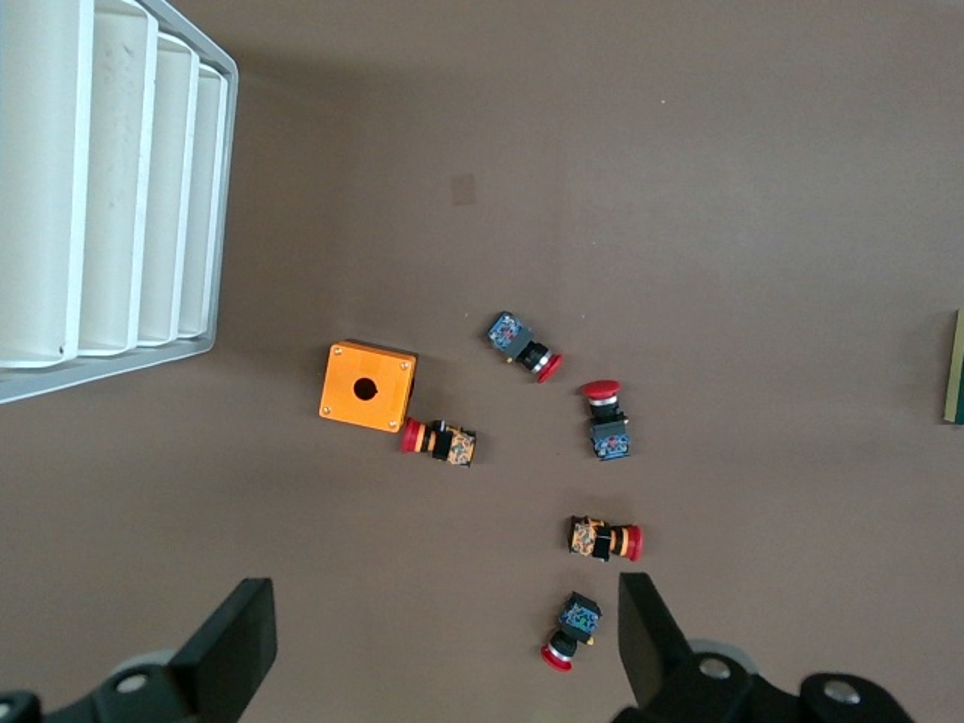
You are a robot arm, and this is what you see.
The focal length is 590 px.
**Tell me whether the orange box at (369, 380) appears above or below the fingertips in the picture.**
Above

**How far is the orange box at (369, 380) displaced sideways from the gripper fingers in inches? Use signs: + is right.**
-4.0

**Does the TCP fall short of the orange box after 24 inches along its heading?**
Nope

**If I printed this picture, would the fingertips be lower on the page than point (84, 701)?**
Nope

